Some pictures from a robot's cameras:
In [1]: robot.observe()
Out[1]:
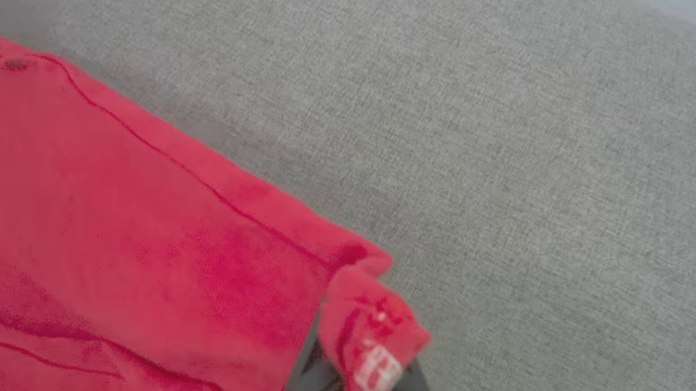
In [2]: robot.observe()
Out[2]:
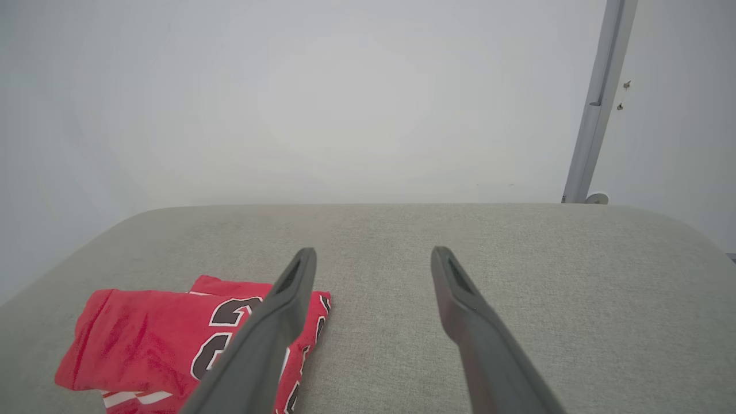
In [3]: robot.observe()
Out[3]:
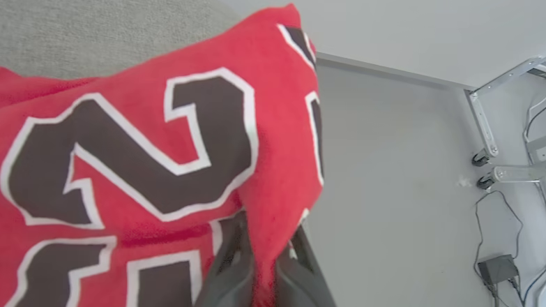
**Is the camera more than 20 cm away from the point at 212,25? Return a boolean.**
True

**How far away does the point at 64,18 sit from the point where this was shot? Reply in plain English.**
Somewhere near 25.1 cm.

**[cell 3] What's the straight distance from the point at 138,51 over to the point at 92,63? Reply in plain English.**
Close to 3.9 cm.

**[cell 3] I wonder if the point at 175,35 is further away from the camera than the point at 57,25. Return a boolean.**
True

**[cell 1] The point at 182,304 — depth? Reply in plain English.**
It's roughly 18.6 cm from the lens.

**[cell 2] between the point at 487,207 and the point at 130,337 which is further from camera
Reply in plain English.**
I think the point at 487,207.

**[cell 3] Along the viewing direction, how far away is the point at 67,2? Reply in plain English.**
About 25.9 cm.

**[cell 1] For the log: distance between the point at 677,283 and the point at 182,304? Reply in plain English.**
Roughly 21.4 cm in a straight line.

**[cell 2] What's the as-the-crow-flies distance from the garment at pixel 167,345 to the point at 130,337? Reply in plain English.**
Roughly 4.1 cm in a straight line.

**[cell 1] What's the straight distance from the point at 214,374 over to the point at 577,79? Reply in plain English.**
I'd say 22.3 cm.

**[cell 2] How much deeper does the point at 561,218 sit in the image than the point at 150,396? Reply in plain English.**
14.7 cm behind.

